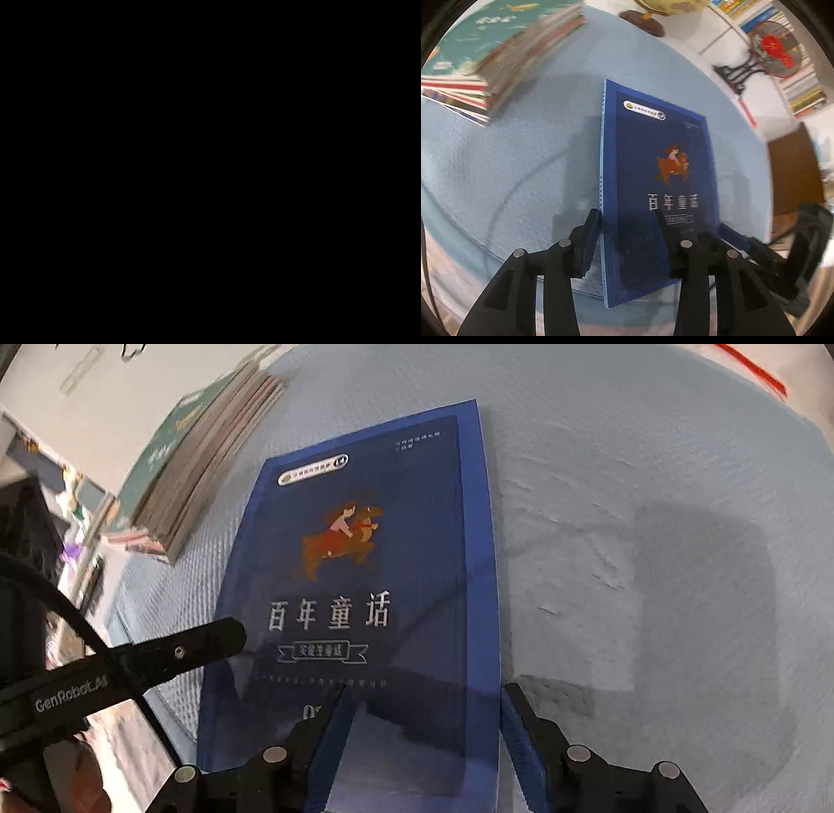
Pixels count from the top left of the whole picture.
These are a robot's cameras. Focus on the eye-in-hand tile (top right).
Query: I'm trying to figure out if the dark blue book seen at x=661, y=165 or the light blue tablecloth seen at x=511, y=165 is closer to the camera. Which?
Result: light blue tablecloth
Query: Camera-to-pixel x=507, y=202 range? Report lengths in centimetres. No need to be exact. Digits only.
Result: 10
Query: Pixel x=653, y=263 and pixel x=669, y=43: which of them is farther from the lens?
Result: pixel x=669, y=43
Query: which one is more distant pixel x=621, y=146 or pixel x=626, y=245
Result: pixel x=621, y=146
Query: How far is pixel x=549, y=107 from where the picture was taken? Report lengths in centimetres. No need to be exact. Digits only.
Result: 13
